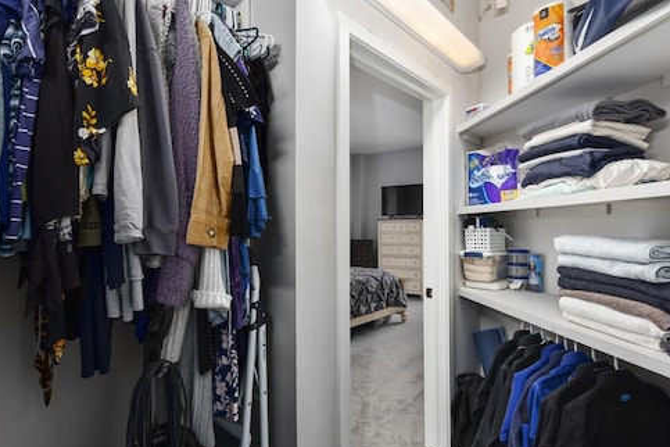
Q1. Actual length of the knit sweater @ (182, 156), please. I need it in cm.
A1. 71.6 centimeters

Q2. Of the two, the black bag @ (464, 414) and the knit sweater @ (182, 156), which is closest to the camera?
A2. The knit sweater

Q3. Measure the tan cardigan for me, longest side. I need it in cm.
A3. 53.5 centimeters

